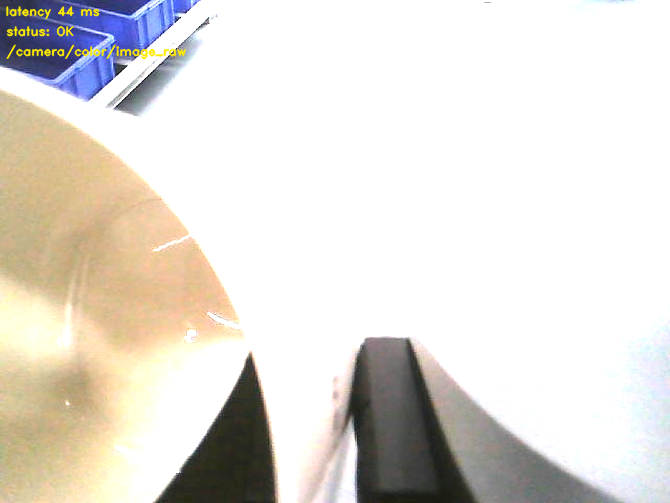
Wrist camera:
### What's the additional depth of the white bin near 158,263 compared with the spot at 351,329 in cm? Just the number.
5

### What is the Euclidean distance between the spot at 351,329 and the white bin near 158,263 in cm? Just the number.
7

